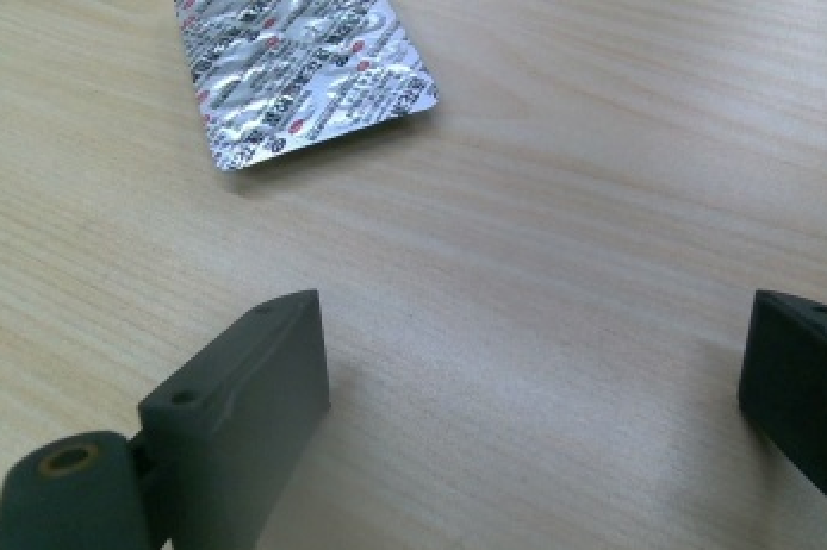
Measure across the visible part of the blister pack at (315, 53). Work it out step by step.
Actual span ≈ 5.7 cm
Edge pixels: (197, 88), (403, 29)
Span in the image = √((403 - 197)² + (88 - 29)²) = 214 px
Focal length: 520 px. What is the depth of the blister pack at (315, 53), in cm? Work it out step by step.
Distance = focal length × actual span / span in the image = 520 × 5.7 / 214 = 13.9 cm
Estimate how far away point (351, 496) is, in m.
0.096
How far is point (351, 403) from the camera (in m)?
0.104
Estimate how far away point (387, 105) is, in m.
0.132
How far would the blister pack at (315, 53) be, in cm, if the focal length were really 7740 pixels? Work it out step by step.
Distance = focal length × actual span / span in the image = 7740 × 5.7 / 214 = 206.2 cm
